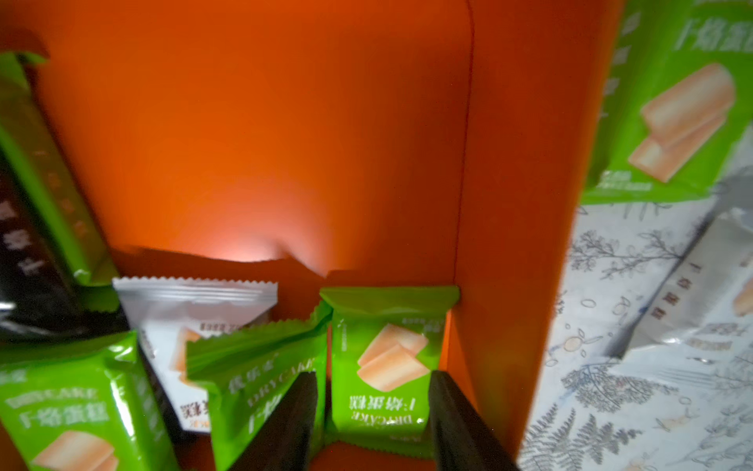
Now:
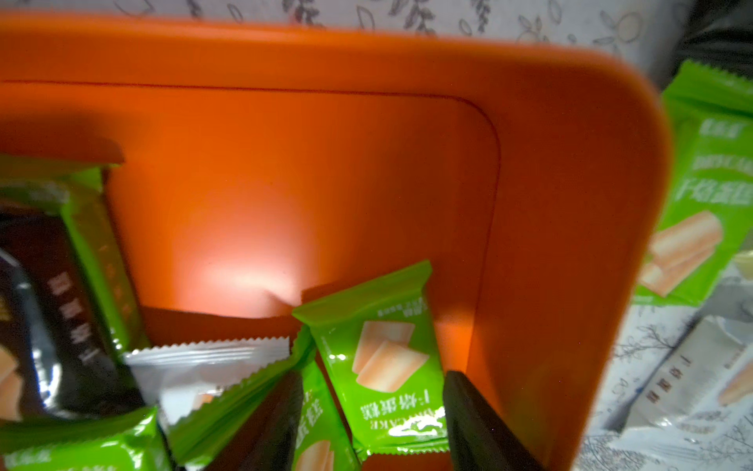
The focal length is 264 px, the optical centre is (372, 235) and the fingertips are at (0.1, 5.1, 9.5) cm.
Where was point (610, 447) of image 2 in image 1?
[612, 375]
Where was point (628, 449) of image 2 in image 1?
[632, 375]
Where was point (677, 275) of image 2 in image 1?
[681, 153]
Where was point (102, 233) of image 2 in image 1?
[35, 136]
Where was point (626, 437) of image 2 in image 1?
[629, 359]
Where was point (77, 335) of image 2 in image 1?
[13, 240]
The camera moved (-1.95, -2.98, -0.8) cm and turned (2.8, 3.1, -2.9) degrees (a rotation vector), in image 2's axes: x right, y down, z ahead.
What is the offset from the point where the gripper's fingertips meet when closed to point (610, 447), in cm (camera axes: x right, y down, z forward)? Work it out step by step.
Match in image 1: (612, 375)
Lens distortion: small, but non-square pixels can throw off triangulation
Depth ~ 14.0 cm
Right of the camera ~ 12.6 cm
Down from the camera ~ 10.5 cm
Offset = (right, down, depth) - fingertips = (12.6, 10.5, 14.0) - (0.1, 5.1, 9.5) = (12.5, 5.4, 4.5) cm
Would the fingertips close on that exact spot? no
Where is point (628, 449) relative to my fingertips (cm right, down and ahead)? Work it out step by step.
Match in image 1: (632, 375)
Lens distortion: small, but non-square pixels can throw off triangulation
Depth ~ 14.0 cm
Right of the camera ~ 13.6 cm
Down from the camera ~ 10.6 cm
Offset = (right, down, depth) - fingertips = (13.6, 10.6, 14.0) - (0.1, 5.1, 9.5) = (13.5, 5.5, 4.5) cm
Would the fingertips close on that exact spot? no
